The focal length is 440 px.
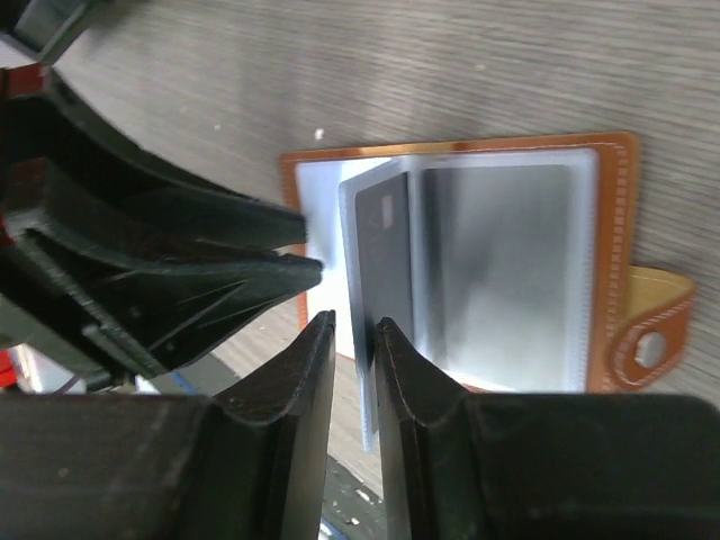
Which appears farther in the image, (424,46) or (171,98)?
(171,98)

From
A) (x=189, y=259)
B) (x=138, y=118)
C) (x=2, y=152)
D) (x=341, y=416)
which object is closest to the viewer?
(x=2, y=152)

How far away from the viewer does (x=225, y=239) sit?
0.669 feet

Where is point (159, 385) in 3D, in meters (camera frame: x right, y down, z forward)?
(-0.188, 0.108, 0.407)

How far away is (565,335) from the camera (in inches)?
5.97

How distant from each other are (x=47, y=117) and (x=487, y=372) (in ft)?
0.585

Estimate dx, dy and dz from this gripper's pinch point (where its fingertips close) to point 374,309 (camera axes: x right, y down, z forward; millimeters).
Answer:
(7, -5, -2)

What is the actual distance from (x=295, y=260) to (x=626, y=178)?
125 millimetres

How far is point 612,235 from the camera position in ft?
0.446

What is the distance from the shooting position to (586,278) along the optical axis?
0.145 metres

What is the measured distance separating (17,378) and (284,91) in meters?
1.062

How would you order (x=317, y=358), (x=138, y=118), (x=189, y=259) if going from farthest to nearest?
(x=138, y=118) > (x=189, y=259) > (x=317, y=358)

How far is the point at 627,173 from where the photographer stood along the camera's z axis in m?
0.129

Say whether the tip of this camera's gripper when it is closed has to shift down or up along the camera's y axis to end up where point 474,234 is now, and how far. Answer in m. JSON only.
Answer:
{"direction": "up", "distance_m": 0.031}

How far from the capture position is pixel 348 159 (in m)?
0.195

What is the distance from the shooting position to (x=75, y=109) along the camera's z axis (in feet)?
0.478

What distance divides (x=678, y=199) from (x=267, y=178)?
183mm

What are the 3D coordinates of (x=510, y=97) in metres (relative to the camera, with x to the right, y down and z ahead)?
(0.050, -0.058, 0.147)

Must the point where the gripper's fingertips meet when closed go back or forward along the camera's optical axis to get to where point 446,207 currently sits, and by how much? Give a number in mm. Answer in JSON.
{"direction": "forward", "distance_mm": 19}

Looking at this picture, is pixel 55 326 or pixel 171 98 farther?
pixel 171 98

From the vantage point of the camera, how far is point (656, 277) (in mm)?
134

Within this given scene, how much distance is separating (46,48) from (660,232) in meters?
0.362

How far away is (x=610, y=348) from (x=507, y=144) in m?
0.077

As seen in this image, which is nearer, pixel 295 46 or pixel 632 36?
pixel 632 36

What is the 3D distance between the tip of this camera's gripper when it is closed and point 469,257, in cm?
5.2

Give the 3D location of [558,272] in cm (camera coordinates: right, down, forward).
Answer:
(6.8, 0.1, 15.1)

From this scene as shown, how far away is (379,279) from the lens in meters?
0.150
